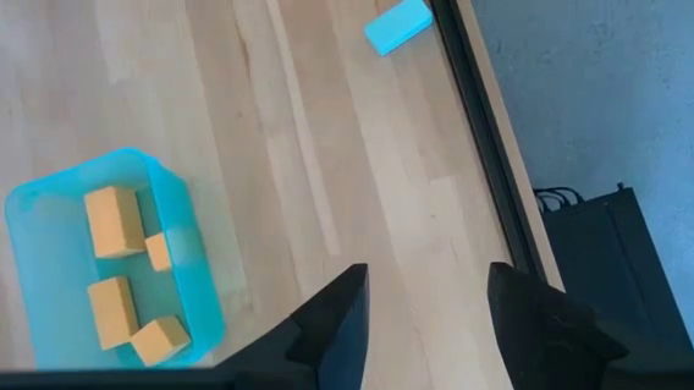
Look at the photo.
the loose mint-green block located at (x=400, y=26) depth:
37.8 centimetres
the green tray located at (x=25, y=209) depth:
33.3 centimetres
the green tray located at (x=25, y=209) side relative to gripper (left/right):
left
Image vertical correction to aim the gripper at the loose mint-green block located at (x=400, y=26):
up
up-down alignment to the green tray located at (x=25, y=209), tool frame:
down by 5.4 centimetres
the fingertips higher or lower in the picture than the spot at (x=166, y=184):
lower
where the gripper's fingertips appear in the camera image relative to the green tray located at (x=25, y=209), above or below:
below
